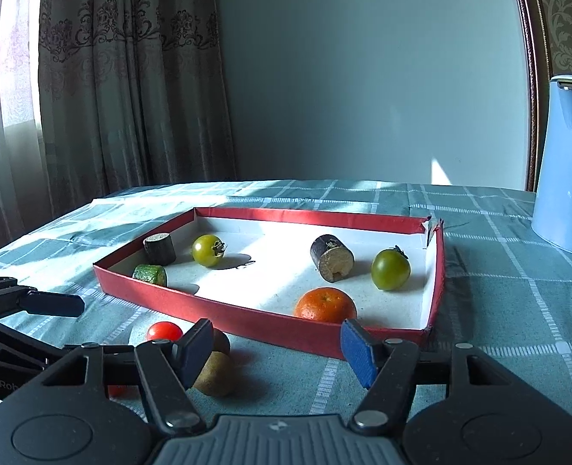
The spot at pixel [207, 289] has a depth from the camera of 29.8cm.
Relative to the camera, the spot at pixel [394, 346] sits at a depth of 8.9cm.
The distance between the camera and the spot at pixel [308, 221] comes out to 38.1cm.
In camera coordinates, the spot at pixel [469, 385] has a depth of 6.1cm.
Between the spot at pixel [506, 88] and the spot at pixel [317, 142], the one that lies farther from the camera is the spot at pixel [317, 142].
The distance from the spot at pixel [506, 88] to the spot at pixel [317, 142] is 73.3cm.
